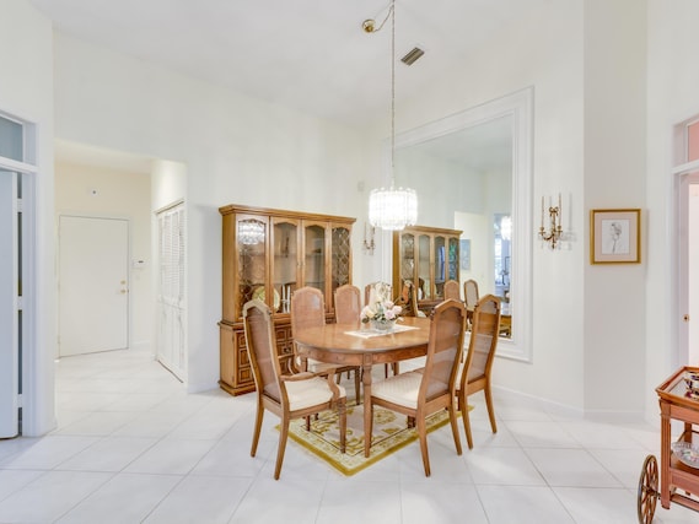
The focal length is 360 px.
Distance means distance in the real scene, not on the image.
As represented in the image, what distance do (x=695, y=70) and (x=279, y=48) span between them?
3.31 meters

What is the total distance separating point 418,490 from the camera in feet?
6.59

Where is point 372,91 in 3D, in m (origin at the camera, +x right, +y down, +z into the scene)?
(0.29, -2.03, 4.24)

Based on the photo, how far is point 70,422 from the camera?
2994 millimetres

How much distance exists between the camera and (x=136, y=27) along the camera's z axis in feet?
9.91

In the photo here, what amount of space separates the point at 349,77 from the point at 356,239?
77.7 inches

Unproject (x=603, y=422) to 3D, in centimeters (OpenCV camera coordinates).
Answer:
(206, 130, 280)

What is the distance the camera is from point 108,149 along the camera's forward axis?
3.25 meters

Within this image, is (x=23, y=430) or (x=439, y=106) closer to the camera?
(x=23, y=430)

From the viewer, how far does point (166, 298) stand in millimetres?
4508

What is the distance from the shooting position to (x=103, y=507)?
1.95 metres

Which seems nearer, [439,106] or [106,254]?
[439,106]

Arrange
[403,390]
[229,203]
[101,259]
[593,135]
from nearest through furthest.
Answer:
[403,390], [593,135], [229,203], [101,259]

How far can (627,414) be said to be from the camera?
2814 mm

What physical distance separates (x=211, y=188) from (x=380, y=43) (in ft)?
7.31

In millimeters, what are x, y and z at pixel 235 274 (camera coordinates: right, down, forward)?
(-1123, 121, 3609)

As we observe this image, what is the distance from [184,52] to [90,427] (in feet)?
10.8

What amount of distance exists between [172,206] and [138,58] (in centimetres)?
148

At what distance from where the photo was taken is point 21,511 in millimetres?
1932

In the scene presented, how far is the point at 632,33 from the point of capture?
111 inches

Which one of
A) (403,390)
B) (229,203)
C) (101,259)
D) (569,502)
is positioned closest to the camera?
(569,502)

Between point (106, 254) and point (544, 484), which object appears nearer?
point (544, 484)

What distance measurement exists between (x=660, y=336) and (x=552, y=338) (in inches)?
29.7
